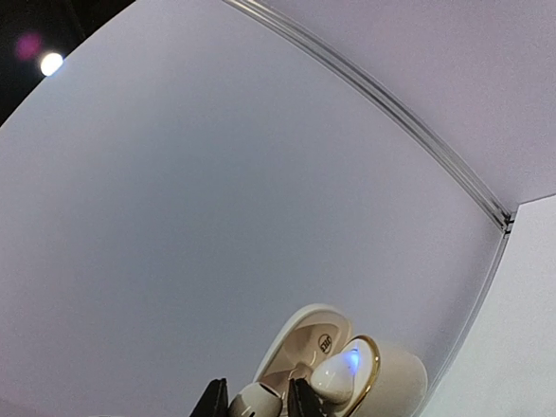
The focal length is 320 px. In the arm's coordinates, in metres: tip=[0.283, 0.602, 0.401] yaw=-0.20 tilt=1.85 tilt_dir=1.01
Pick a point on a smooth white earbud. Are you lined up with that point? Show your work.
Smooth white earbud: pixel (256, 407)
Going straight down, the gripper lands at: (259, 393)
Error right in the image ≈ -0.004 m
Error up in the image ≈ -0.003 m
Image right, in the arm's axes = (cos(yaw), sin(yaw)) = (cos(-0.20), sin(-0.20)) = (0.980, -0.199)
Image up, in the arm's axes = (-sin(yaw), cos(yaw)) = (0.199, 0.980)
Move = error right × image right + error up × image up = -0.004 × (0.980, -0.199) + (-0.003) × (0.199, 0.980) = (-0.005, -0.002) m
New position = tip + move = (0.283, 0.602) + (-0.005, -0.002) = (0.278, 0.600) m
Length of the move = √((-0.005)² + (-0.002)²) = 0.005 m
Lined up (within 0.02 m)? 0.005 < 0.02, so yes
